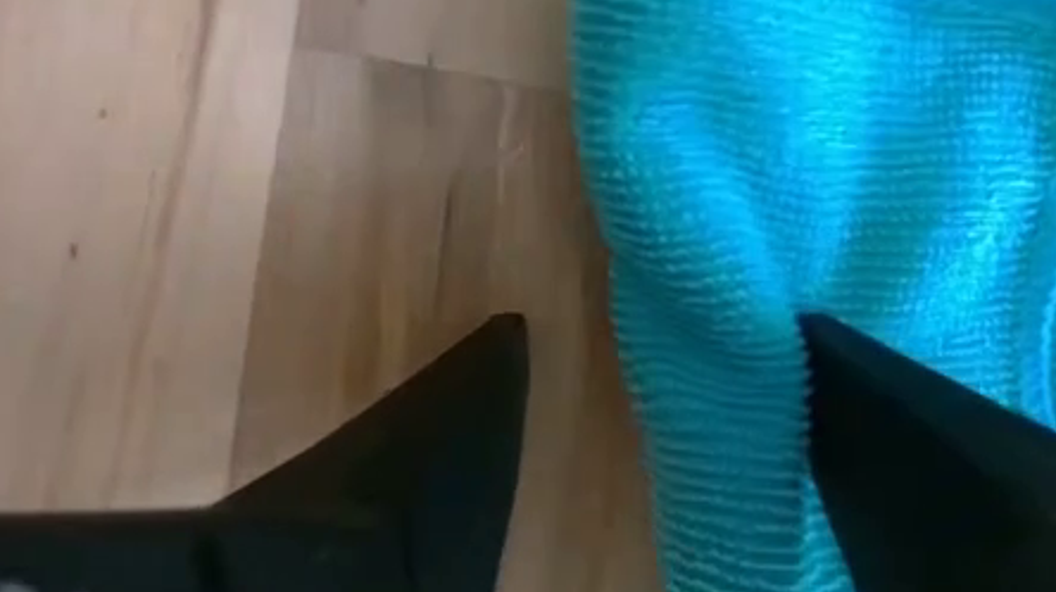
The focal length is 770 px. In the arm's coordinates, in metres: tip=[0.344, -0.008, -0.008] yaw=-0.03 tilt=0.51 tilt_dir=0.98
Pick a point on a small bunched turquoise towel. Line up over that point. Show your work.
Small bunched turquoise towel: pixel (864, 193)
Going straight down, the gripper lands at: (667, 346)
Offset right in the image: about 0.028 m
Offset up in the image: about 0.022 m
Image right, in the arm's axes = (cos(yaw), sin(yaw)) = (cos(-0.03), sin(-0.03)) = (1.000, -0.030)
Image up, in the arm's axes = (-sin(yaw), cos(yaw)) = (0.030, 1.000)
Move = offset right * image right + offset up * image up = 0.028 * (1.000, -0.030) + 0.022 * (0.030, 1.000) = (0.029, 0.021) m
New position = tip + move = (0.344, -0.008) + (0.029, 0.021) = (0.373, 0.013) m
Distance to move = sqrt(0.029^2 + 0.021^2) = 0.036 m
Lined up before moving (within 0.02 m)? 0.036 >= 0.02, so no
